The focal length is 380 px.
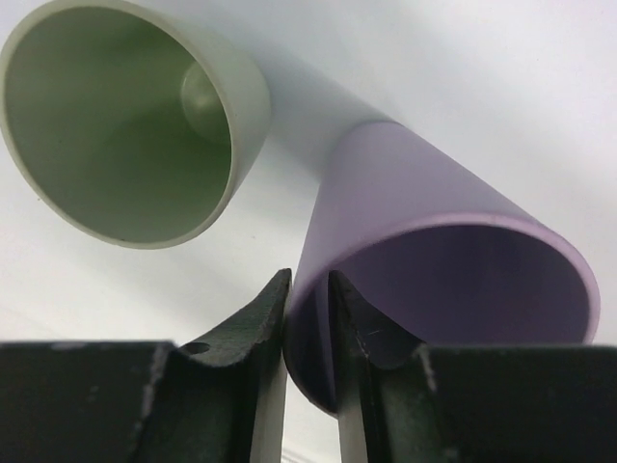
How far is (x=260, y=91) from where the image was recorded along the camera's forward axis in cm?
16.3

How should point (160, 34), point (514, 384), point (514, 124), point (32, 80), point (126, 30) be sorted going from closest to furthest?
point (514, 384), point (32, 80), point (126, 30), point (160, 34), point (514, 124)

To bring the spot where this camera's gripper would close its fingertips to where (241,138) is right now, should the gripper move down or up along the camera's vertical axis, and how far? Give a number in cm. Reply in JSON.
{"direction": "up", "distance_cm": 4.5}

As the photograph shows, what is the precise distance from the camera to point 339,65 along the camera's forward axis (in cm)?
18.8

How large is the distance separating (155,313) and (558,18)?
296mm

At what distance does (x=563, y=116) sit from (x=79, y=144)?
0.220 m

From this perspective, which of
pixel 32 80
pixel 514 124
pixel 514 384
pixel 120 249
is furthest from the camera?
pixel 120 249

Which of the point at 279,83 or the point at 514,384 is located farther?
the point at 279,83

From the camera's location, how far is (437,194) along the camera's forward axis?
10.5cm

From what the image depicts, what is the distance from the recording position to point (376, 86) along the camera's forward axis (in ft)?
0.627

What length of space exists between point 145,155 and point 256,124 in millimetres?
58

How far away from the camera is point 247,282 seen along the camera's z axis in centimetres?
25.4

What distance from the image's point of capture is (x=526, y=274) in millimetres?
137

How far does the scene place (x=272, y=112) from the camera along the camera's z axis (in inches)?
7.96

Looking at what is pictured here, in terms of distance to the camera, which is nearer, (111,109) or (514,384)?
(514,384)

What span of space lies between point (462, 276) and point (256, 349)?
0.427 ft

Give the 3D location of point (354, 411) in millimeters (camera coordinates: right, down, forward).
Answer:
(7, 32, 67)

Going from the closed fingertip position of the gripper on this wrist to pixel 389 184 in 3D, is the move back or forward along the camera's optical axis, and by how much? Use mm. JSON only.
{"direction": "back", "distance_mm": 33}

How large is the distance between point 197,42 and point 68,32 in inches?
1.73

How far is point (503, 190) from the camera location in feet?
0.681

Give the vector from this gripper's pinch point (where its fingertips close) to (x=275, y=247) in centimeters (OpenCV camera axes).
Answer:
(-2.3, -0.8, 9.0)

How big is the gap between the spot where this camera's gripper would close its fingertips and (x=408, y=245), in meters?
0.076

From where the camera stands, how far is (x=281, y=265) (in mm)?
245

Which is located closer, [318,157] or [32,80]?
[32,80]

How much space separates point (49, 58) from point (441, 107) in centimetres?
16.6

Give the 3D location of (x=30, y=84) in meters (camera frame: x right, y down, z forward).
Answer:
(-0.087, -0.046, 0.115)

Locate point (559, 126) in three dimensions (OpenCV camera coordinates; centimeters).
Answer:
(12.6, -5.5, 19.0)
